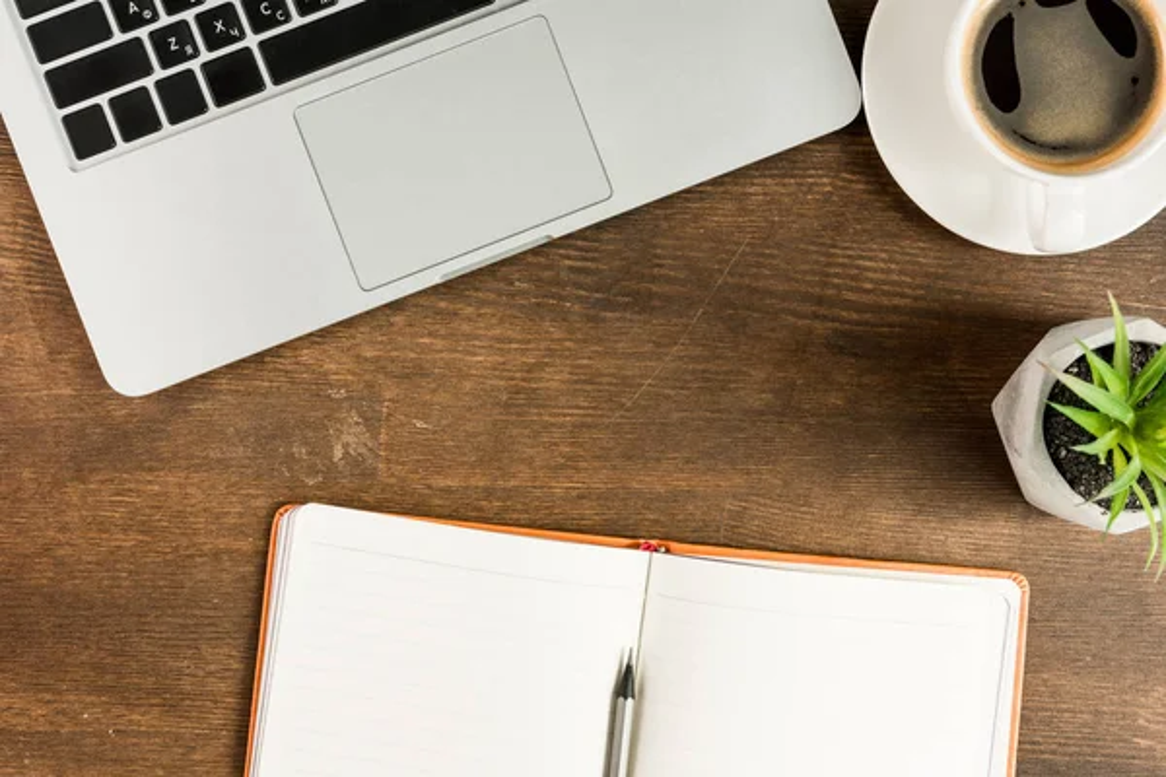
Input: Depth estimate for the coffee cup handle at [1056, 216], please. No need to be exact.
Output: roughly 57 cm
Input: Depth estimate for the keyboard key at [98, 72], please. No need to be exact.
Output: roughly 60 cm
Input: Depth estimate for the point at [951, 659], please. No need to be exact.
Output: roughly 62 cm
